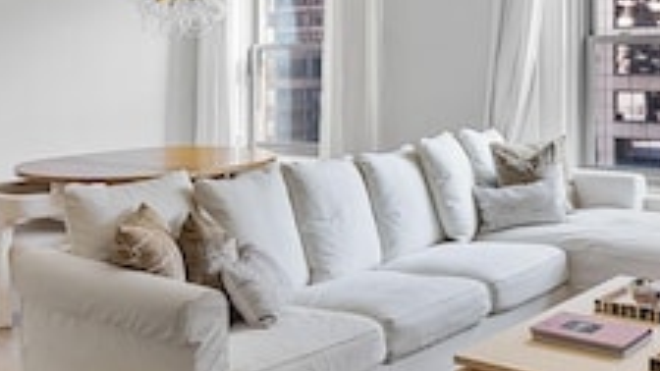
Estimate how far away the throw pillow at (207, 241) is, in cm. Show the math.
Edges: (199, 204), (199, 284)
Real span ~ 25.8 cm
Apparent span = 284 - 204 = 80 px
Focal length ~ 880 px
Depth = focal length * real span / apparent span = 880 * 25.8 / 80 = 283.8 cm
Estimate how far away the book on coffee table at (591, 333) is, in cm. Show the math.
Edges: (533, 323), (644, 341)
Real span ~ 34.0 cm
Apparent span = sqrt((644 - 533)**2 + (341 - 323)**2) = 112 px
Depth = focal length * real span / apparent span = 880 * 34.0 / 112 = 267.1 cm
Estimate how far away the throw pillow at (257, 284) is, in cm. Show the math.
Edges: (249, 244), (249, 328)
Real span ~ 26.5 cm
Apparent span = 328 - 244 = 84 px
Depth = focal length * real span / apparent span = 880 * 26.5 / 84 = 277.6 cm
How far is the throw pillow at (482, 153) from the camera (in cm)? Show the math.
Edges: (479, 130), (479, 184)
Real span ~ 29.1 cm
Apparent span = 184 - 130 = 54 px
Depth = focal length * real span / apparent span = 880 * 29.1 / 54 = 474.2 cm
